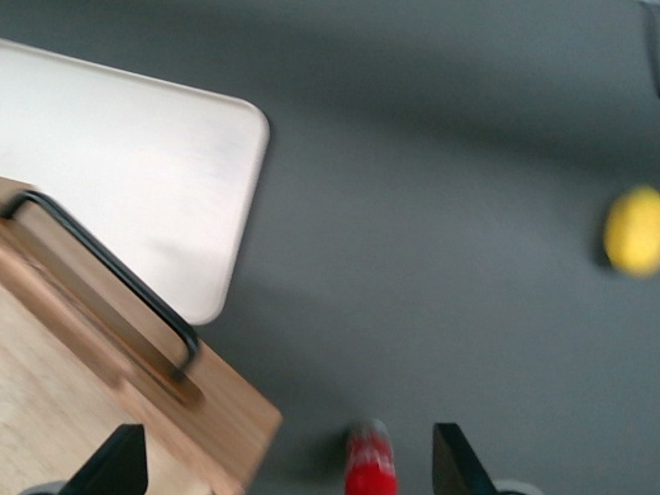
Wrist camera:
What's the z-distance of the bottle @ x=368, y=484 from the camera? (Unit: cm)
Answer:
44.4 cm
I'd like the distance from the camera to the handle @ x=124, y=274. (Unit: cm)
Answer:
25.9 cm
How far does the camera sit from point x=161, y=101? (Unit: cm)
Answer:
57.5 cm
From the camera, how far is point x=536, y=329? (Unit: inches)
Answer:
22.2 in
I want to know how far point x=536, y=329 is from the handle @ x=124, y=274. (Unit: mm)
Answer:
470 mm
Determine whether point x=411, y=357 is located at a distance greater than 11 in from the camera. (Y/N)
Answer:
Y
